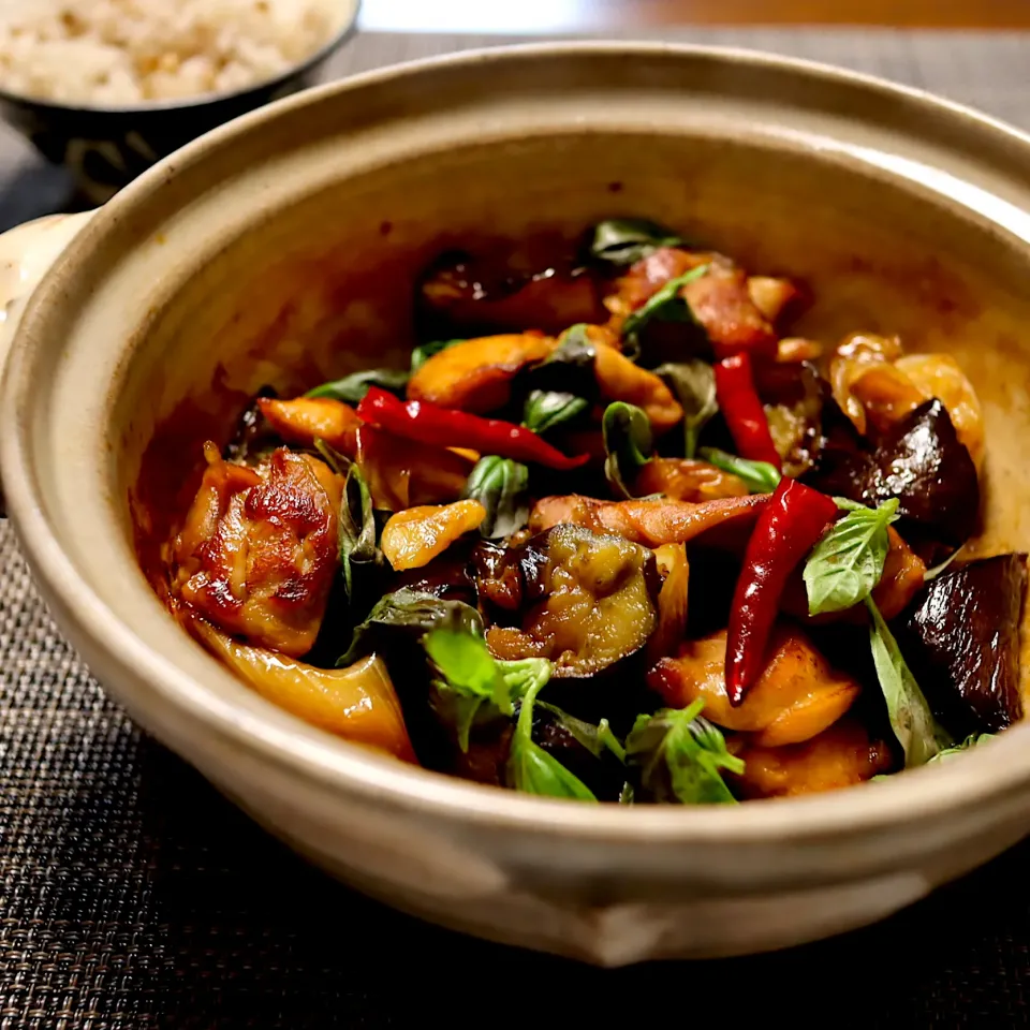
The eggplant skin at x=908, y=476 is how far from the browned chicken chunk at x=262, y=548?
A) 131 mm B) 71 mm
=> A) 131 mm
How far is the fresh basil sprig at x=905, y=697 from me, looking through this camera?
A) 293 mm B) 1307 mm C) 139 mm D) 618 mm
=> A) 293 mm
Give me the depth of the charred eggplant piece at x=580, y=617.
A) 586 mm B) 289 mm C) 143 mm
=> B) 289 mm
